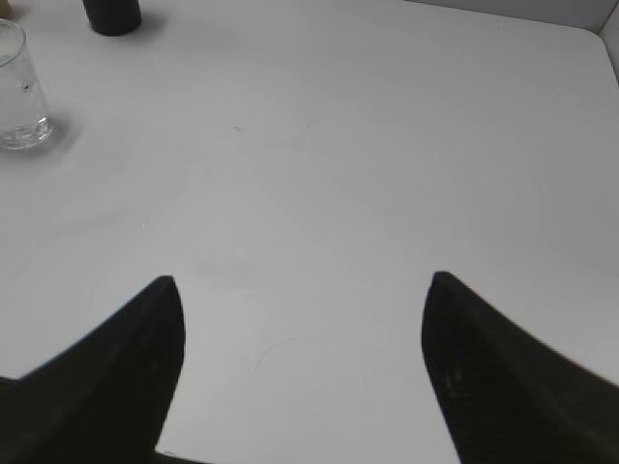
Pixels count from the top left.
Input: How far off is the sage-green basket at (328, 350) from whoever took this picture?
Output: sage-green basket not found
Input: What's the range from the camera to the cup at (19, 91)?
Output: 397 millimeters
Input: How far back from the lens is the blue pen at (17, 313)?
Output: can't see any blue pen
